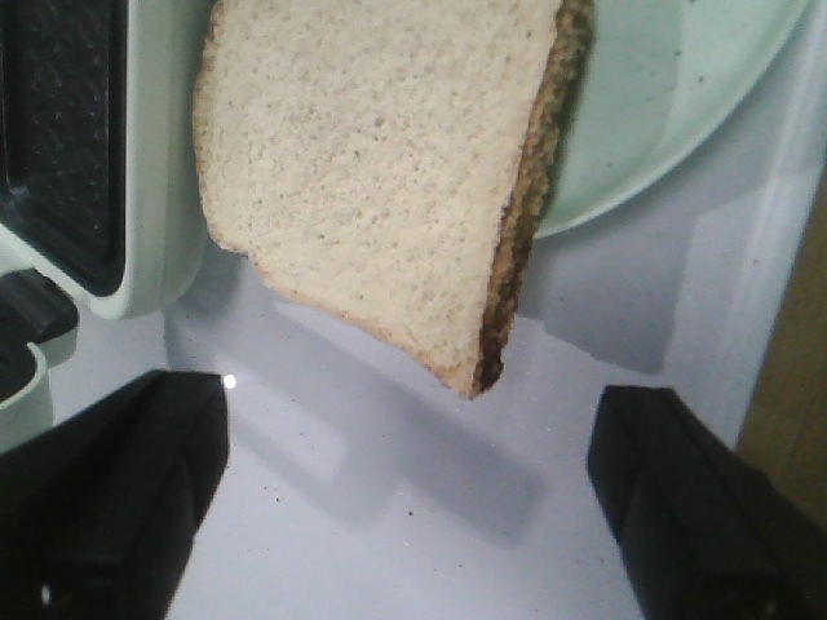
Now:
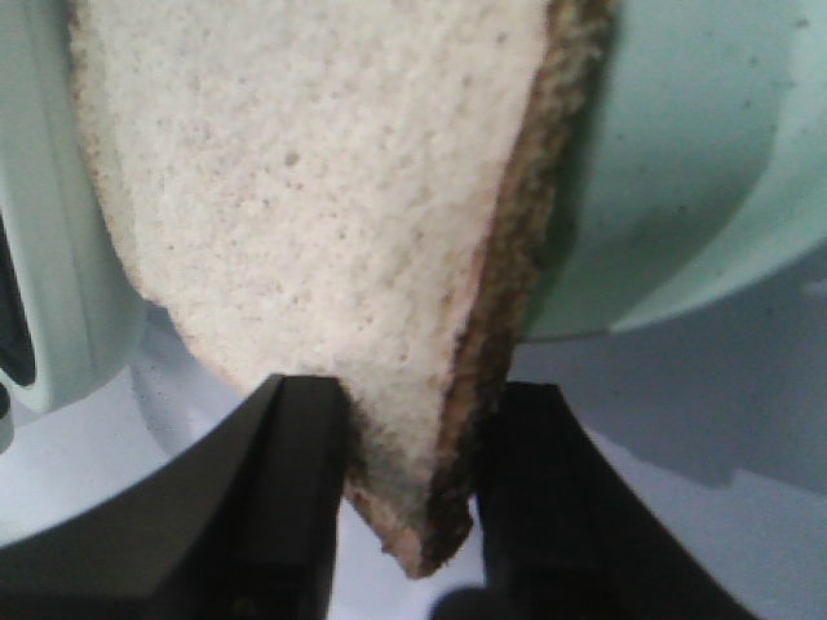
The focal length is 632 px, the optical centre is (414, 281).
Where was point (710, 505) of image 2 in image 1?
[619, 376]
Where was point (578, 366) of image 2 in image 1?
[538, 281]
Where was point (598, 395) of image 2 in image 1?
[551, 302]
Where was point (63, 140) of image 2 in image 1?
[180, 101]
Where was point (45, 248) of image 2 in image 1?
[151, 180]
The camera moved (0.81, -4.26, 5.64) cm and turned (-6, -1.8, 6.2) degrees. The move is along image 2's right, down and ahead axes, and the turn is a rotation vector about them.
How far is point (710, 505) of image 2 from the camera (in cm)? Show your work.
Same point in image 1: (619, 376)
Lens distortion: small
Without the rotation = (619, 376) rotated by (6, 1.8, -6.2) degrees = (645, 286)
Shift in y = 286 − 505 = -219 px
Pixels from centre = 286 − 281 = 5 px
Depth = (focal length × move down − pixels from centre × move ahead) ÷ shift = (632 × (-4.26) − 5 × 5.64) ÷ (-219) = (-2692.32 − 28.2) ÷ (-219) = -2720.52 ÷ (-219) = 12.4 cm
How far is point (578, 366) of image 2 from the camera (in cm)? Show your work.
Same point in image 1: (538, 281)
Lens distortion: small
Without the rotation = (538, 281) rotated by (6, 1.8, -6.2) degrees = (555, 200)
Shift in y = 200 − 366 = -166 px
Pixels from centre = 200 − 281 = -81 px
Depth = (focal length × move down − pixels from centre × move ahead) ÷ shift = (632 × (-4.26) − (-81) × 5.64) ÷ (-166) = (-2692.32 − (-456.84)) ÷ (-166) = -2235.48 ÷ (-166) = 13.5 cm
